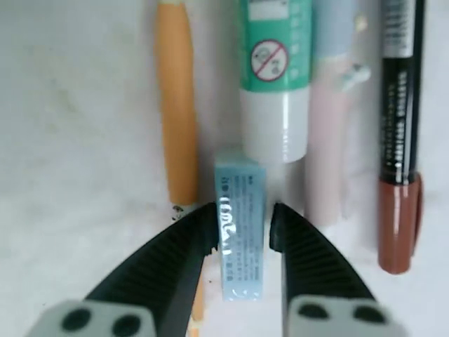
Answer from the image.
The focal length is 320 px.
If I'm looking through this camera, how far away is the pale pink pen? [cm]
13.3 centimetres
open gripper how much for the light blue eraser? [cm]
2.0 centimetres
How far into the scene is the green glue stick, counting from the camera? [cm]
10.7 centimetres
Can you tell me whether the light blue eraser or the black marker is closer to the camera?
The black marker
